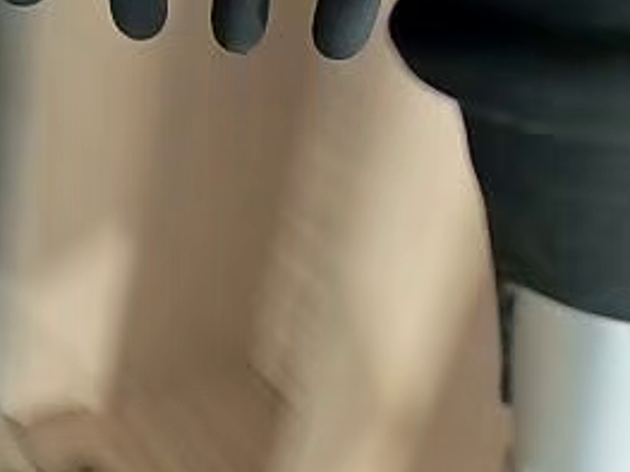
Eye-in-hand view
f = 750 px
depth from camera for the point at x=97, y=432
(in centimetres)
Estimated at 81 centimetres.
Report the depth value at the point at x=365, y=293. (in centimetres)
I'd estimate 41 centimetres.
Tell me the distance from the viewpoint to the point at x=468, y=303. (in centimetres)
48 centimetres or so.
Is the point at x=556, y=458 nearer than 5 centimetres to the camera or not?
nope
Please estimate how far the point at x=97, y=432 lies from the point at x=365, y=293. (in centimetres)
approx 51 centimetres
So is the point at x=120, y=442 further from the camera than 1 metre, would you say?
nope
